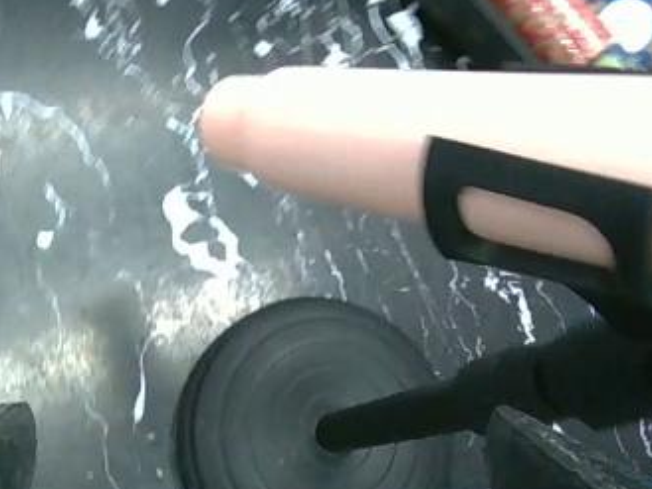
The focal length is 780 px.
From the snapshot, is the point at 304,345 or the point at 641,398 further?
the point at 304,345

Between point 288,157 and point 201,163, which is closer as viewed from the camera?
point 288,157

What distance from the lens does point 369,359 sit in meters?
0.316

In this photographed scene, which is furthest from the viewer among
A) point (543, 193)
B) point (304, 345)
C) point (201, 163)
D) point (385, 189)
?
point (201, 163)

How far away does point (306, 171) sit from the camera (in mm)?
176

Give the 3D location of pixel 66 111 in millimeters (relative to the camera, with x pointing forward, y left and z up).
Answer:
(318, 106, 54)

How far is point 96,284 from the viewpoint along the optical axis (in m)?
0.299

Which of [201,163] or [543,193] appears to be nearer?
[543,193]

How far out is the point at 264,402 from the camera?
0.293 metres

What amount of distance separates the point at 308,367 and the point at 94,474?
0.092 metres

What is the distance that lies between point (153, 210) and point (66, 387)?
0.266 ft

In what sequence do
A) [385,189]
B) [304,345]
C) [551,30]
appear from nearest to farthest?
[385,189] < [304,345] < [551,30]

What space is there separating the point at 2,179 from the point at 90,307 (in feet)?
0.200

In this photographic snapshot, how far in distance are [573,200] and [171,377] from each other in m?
0.205

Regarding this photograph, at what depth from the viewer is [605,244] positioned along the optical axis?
130 millimetres

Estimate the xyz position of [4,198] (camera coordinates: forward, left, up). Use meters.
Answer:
(0.297, 0.125, 0.018)

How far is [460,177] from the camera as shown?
144 millimetres

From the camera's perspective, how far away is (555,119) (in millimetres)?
135

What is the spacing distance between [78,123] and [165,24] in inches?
2.52

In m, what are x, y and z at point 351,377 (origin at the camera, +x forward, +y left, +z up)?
(0.311, -0.010, -0.054)

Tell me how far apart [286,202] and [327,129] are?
6.98 inches

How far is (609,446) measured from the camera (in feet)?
1.218

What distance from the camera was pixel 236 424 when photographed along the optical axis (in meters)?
0.286
